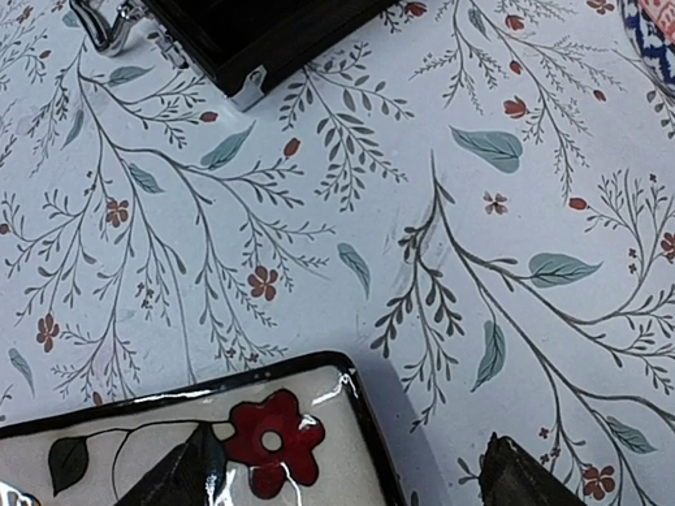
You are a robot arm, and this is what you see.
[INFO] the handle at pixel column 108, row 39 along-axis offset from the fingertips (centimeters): 18.9
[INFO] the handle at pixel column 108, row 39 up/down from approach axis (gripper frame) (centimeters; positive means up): 10.1
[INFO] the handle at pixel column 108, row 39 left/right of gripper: left
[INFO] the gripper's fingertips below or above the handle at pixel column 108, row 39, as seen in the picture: below
